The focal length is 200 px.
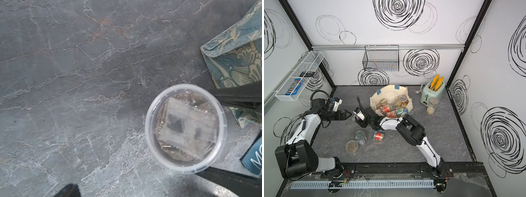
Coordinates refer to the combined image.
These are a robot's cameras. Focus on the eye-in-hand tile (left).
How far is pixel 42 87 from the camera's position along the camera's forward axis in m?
0.226

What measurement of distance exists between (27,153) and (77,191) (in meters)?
0.135

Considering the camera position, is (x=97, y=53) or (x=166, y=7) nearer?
(x=97, y=53)

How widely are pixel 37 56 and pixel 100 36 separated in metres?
0.066

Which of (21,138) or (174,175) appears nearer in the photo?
(21,138)

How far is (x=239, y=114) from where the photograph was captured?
268mm

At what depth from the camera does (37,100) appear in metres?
0.224

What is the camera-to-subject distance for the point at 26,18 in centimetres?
22.8

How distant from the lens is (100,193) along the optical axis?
229 millimetres

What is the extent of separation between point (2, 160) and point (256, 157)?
305 millimetres

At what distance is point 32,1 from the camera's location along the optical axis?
230 mm

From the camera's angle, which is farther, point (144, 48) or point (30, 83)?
point (144, 48)

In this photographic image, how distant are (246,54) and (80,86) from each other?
7.51 inches

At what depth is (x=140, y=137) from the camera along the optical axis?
243 mm

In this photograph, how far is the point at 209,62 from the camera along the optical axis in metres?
0.263

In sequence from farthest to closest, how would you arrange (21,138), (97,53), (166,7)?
(166,7)
(97,53)
(21,138)

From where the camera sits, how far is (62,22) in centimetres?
23.5

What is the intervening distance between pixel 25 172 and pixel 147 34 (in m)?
0.186

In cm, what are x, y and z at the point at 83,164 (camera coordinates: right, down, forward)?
(-4.5, 6.2, 22.8)

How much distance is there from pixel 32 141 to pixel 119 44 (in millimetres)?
128

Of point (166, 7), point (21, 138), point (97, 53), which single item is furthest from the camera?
point (166, 7)

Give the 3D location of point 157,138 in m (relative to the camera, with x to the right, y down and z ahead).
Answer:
(0.023, 0.030, 0.166)

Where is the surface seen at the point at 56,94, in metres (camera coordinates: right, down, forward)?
(-0.074, -0.005, 0.228)
